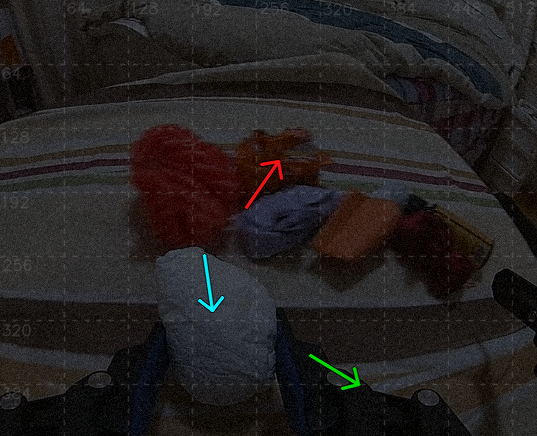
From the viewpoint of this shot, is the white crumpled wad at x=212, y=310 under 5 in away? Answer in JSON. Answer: {"result": true}
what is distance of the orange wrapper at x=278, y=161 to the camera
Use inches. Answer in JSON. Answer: {"result_in": 7.0}
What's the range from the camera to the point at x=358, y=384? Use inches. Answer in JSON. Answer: {"result_in": 2.8}
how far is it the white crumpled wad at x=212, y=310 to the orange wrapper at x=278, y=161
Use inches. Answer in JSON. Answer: {"result_in": 4.3}
